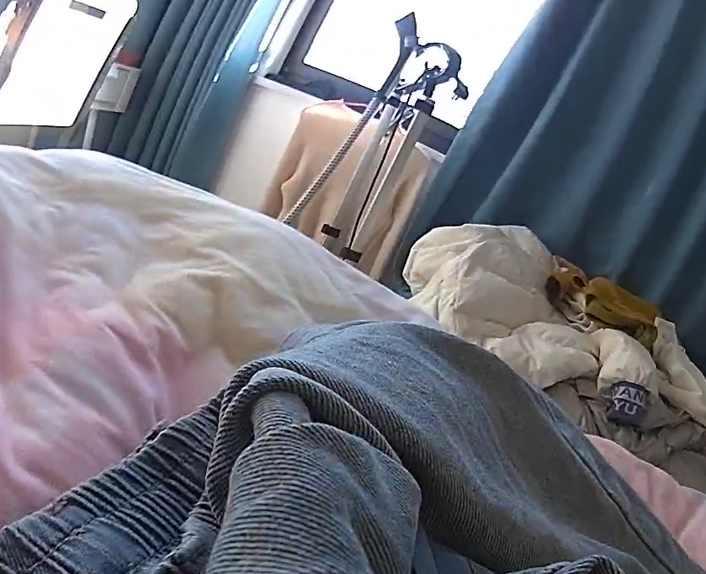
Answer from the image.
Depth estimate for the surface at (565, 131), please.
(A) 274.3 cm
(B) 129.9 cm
B
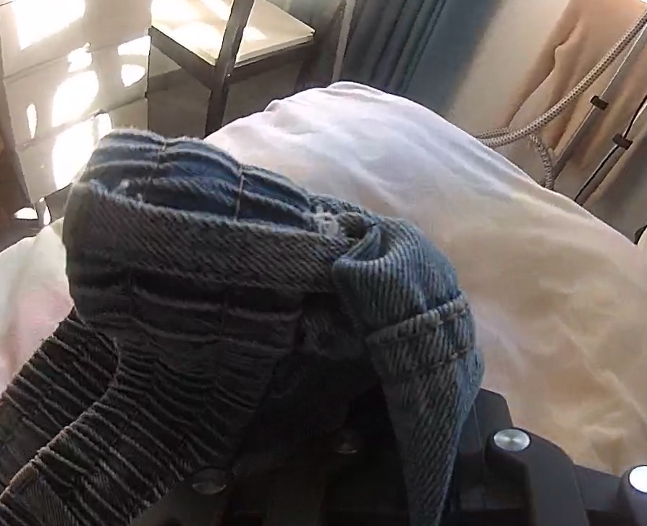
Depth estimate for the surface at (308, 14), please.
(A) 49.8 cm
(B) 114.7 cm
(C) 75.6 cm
B
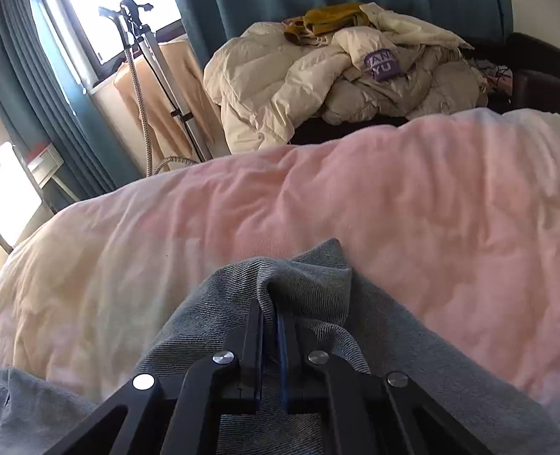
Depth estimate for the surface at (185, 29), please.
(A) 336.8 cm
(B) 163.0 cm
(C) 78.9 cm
C
